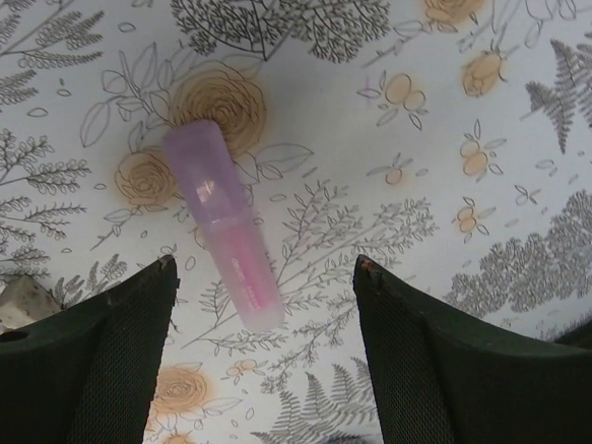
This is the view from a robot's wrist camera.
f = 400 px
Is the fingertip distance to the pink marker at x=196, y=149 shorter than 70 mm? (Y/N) Y
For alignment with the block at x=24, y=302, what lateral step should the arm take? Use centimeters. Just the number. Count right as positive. -10.6
